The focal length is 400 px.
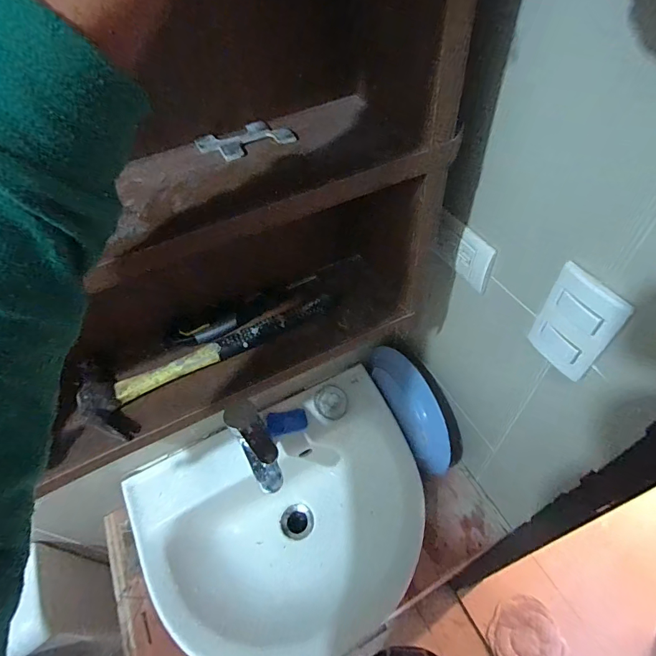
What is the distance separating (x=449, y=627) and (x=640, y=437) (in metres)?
1.044

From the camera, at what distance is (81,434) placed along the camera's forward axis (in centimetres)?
42.3

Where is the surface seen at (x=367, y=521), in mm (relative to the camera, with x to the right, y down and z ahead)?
(72, 344, 709)

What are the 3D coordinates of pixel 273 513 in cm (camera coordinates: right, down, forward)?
(-10.0, 34.6, 75.1)

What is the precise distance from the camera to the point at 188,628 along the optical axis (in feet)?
1.915

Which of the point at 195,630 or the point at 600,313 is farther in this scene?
the point at 195,630

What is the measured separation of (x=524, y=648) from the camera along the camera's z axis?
1040 mm

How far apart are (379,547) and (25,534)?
1.884ft

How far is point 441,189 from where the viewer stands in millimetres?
354

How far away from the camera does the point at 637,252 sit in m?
0.297

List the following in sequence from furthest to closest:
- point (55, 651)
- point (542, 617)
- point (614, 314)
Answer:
point (542, 617), point (55, 651), point (614, 314)

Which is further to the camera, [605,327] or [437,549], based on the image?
[437,549]

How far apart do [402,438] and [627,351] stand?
0.438 metres

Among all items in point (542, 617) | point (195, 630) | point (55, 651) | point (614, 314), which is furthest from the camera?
point (542, 617)

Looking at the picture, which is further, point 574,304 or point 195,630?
point 195,630

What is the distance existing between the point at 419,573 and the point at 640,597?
110.1cm

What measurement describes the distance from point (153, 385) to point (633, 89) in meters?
0.481

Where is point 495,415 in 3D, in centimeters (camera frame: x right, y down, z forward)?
(25.3, 13.1, 59.4)

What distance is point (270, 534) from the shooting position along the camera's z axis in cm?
72.6

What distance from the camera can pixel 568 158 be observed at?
0.324 metres

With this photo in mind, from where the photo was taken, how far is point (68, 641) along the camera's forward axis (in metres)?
0.678

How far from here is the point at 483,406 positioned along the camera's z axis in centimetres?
61.3

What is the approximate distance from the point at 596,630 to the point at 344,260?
1.280m
